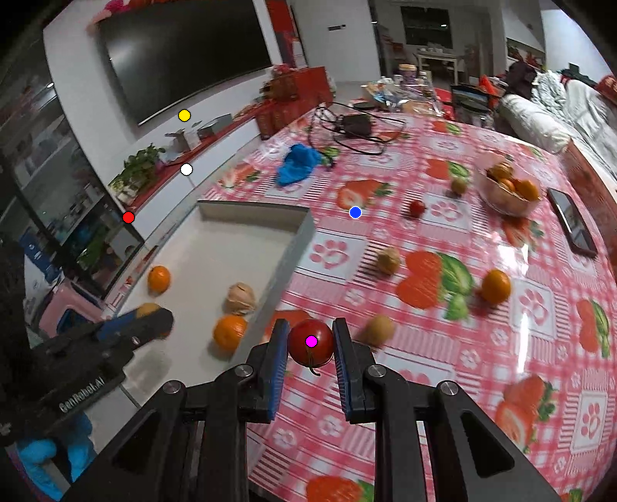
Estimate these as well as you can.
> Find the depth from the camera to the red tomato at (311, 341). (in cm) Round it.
11 cm
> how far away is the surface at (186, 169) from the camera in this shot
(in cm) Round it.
146 cm
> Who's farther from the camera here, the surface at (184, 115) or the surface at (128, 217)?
The surface at (184, 115)
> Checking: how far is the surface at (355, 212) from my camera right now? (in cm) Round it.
31 cm
